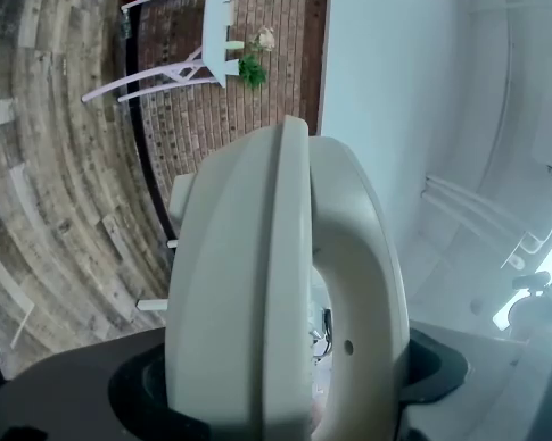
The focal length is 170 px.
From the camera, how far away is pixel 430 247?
168.8cm

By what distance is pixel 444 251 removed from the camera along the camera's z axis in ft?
4.873

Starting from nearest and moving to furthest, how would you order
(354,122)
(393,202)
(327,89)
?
(327,89)
(354,122)
(393,202)

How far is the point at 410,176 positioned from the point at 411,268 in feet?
4.777

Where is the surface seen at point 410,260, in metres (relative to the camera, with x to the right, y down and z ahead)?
(1.979, 0.570, 2.055)

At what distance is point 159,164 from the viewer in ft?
4.131

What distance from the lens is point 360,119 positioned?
3.805 ft

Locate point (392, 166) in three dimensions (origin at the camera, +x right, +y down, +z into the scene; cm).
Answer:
(107.9, -53.9, 139.5)

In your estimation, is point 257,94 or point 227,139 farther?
point 227,139

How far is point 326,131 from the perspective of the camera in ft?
3.902

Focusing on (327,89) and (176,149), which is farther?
(176,149)

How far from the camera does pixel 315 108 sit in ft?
3.977

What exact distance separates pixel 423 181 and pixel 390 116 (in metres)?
0.889

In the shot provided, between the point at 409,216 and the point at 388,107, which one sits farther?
the point at 409,216

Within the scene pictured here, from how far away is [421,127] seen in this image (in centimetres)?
120.3

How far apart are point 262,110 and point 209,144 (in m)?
0.464

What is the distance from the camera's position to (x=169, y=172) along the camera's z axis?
130.7 centimetres

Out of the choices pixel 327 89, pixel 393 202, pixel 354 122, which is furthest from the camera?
pixel 393 202

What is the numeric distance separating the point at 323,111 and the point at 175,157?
3.806 feet

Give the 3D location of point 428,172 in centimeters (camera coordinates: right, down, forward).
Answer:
(164.5, -58.0, 145.4)

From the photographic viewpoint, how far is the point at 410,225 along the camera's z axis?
6.023 feet

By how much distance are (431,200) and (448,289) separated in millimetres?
1160

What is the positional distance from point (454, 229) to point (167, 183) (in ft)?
9.515
